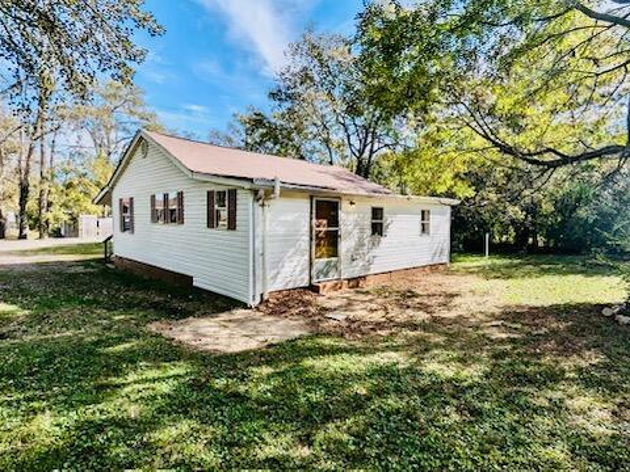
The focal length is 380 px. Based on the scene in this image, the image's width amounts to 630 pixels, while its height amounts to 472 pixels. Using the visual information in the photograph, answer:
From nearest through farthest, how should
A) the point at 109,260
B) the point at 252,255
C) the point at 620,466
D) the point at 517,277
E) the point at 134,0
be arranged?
the point at 620,466 < the point at 134,0 < the point at 252,255 < the point at 517,277 < the point at 109,260

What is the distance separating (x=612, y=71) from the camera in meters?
8.11

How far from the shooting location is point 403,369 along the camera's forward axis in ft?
15.6

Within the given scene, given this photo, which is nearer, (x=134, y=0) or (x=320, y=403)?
(x=320, y=403)

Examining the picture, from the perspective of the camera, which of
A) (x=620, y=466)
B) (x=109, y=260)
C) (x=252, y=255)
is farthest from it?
(x=109, y=260)

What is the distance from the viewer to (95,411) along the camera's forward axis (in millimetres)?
3820

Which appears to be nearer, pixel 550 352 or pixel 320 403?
pixel 320 403

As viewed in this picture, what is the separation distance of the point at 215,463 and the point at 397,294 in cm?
727

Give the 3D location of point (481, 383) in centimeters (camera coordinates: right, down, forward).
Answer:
(195, 172, 428)

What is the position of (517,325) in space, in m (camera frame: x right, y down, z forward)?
(3.69, 1.63, 6.60)

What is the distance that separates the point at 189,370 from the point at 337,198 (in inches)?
245

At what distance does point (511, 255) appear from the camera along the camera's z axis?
1864cm

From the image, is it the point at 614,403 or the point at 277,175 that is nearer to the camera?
the point at 614,403

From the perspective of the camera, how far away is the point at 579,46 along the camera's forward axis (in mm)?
8074

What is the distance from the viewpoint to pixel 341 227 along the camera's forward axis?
1014 cm

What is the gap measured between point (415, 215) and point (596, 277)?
6.11 m

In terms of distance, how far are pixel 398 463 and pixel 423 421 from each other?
707mm

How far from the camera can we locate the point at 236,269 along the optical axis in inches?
333

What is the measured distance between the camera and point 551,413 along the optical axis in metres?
3.59

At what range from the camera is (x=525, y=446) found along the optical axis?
307cm

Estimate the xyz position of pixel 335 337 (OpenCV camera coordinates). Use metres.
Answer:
(0.35, 1.64, 6.12)

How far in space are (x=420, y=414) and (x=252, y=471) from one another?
1672 mm

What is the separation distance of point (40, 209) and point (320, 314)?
2826 centimetres
